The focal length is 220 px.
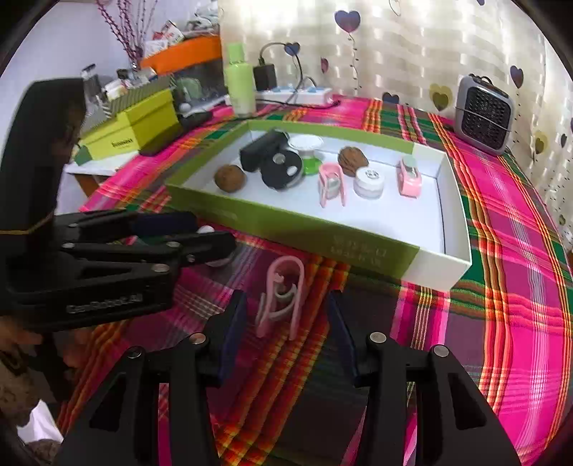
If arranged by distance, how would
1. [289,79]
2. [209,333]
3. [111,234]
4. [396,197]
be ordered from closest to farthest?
[209,333], [111,234], [396,197], [289,79]

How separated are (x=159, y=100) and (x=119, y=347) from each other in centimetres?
49.5

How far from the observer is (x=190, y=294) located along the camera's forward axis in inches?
5.57

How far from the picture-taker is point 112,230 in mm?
125

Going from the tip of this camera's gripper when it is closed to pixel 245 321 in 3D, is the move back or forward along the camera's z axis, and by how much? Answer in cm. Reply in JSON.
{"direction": "back", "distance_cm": 2.5}

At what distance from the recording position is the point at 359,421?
80mm

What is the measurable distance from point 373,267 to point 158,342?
151 mm

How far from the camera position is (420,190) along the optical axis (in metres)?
0.17

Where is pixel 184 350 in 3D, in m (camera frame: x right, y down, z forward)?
(-0.036, 0.040, 0.067)

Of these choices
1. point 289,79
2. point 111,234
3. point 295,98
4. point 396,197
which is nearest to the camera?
point 111,234

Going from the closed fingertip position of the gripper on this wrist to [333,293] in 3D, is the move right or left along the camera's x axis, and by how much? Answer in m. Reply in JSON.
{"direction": "right", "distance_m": 0.024}

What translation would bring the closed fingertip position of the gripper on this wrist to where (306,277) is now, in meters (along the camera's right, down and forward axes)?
(0.013, -0.013, 0.013)

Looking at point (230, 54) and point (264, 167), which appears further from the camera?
point (230, 54)

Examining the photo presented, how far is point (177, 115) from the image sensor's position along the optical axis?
45.4 centimetres

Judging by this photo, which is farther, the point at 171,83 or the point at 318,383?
the point at 171,83

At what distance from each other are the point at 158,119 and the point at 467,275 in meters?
0.58

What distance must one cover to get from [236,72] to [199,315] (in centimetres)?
38.9

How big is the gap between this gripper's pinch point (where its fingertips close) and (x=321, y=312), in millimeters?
22

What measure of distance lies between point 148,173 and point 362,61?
522 mm

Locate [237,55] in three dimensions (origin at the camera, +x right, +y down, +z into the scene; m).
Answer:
(-0.085, -0.329, 0.282)

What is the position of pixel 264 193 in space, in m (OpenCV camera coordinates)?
(-0.019, -0.044, 0.202)

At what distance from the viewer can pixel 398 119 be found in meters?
0.33

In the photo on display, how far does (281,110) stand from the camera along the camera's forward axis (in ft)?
1.22

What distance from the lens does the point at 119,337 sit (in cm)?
11.9

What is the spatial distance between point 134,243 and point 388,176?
0.27 metres

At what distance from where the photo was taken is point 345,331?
0.08m

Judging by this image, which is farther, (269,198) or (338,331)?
(269,198)
